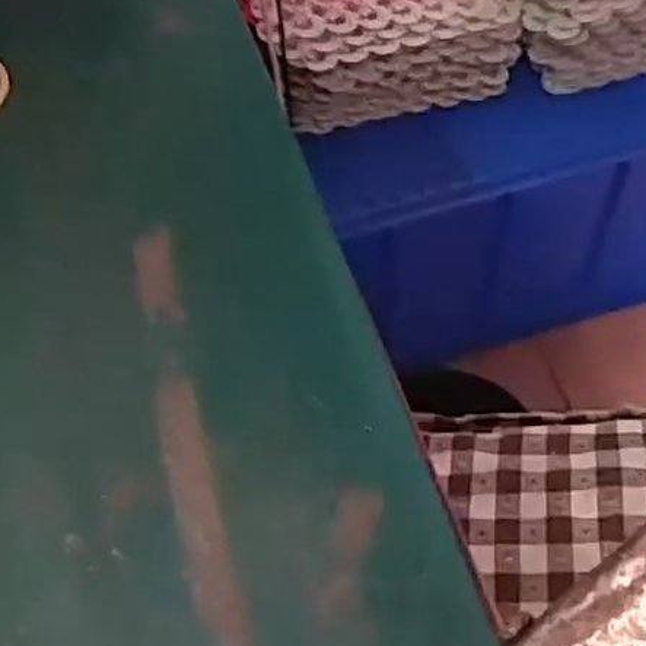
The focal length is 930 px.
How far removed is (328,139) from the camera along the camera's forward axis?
3.006ft

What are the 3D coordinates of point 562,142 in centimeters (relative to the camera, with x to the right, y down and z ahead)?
(23.4, -17.6, 91.7)

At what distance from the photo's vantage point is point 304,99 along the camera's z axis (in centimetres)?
89.0

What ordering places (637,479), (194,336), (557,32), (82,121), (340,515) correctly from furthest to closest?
(557,32) > (637,479) > (82,121) > (194,336) > (340,515)

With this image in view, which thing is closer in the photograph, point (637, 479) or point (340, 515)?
point (340, 515)

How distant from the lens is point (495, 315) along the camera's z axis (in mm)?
1012

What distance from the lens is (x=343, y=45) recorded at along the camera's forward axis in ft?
2.768

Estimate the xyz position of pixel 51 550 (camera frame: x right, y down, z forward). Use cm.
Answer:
(-5.7, 4.8, 19.5)

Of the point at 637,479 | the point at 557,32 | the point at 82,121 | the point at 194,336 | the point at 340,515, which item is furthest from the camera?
the point at 557,32

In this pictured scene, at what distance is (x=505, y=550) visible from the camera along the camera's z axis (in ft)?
1.064

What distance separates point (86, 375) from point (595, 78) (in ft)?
2.766

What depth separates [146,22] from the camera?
0.293 metres

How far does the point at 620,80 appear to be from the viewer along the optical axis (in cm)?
95.8

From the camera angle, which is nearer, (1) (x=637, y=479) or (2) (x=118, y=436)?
(2) (x=118, y=436)

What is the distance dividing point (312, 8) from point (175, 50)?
24.06 inches

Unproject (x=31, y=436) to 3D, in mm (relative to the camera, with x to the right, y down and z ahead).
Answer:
(-66, 26, 211)

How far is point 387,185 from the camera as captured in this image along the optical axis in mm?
901

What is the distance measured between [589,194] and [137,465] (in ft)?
2.589

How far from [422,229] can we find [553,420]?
54.0 centimetres

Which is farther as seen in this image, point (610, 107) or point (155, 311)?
point (610, 107)

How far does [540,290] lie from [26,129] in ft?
2.655

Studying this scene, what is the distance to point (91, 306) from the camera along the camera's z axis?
0.232m

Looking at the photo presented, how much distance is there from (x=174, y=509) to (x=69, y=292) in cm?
6.8
